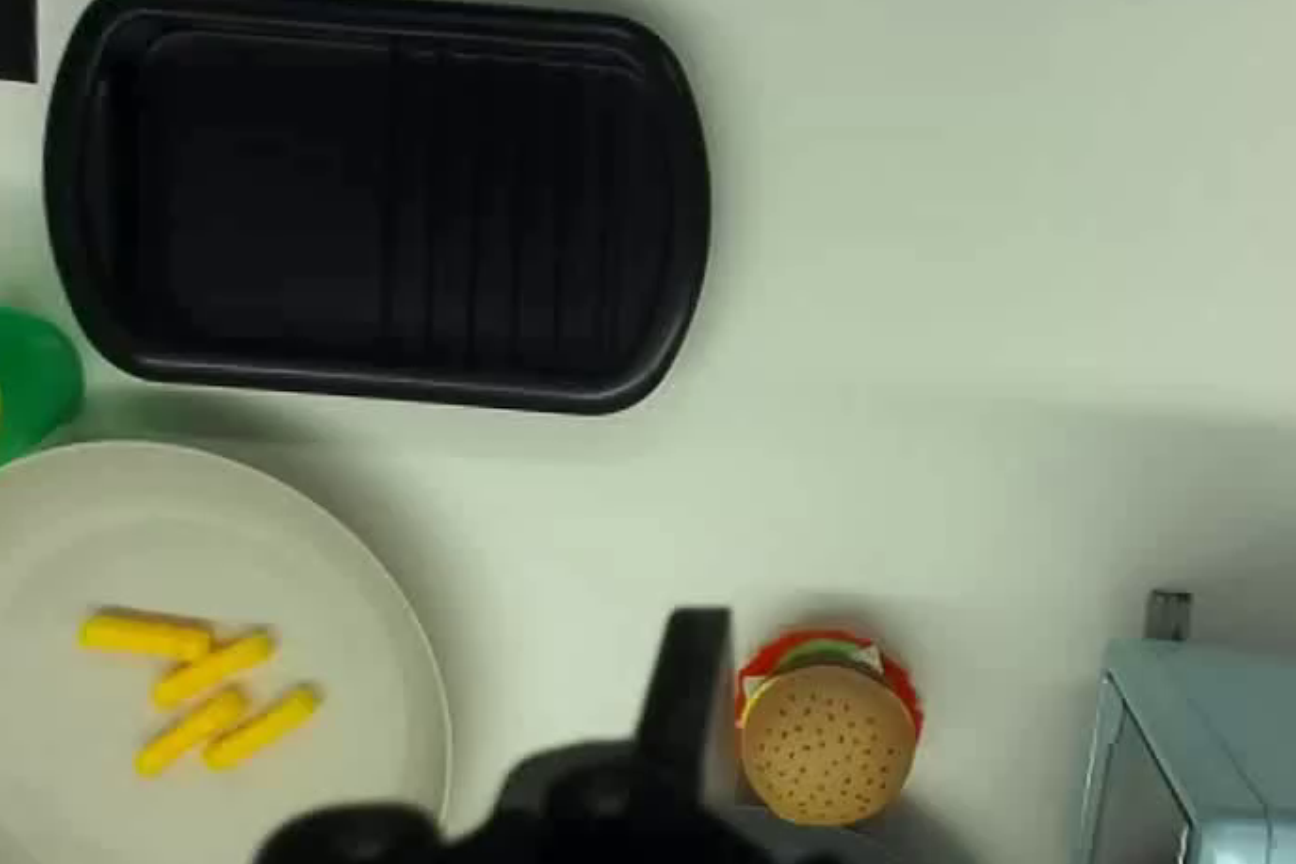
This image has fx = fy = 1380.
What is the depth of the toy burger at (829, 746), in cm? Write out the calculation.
Physical span ≈ 7.9 cm
Edges: (829, 629), (829, 825)
Apparent span = 825 - 629 = 196 px
Distance from the camera = focal length × physical span / apparent span = 1380 × 7.9 / 196 = 55.6 cm
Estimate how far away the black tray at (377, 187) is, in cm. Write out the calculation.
Physical span ≈ 25.6 cm
Edges: (46, 170), (706, 224)
Apparent span = √((706 - 46)² + (224 - 170)²) = 662 px
Distance from the camera = focal length × physical span / apparent span = 1380 × 25.6 / 662 = 53.4 cm
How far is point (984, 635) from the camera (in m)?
0.589
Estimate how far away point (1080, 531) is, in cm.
58.0
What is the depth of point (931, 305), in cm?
56.4
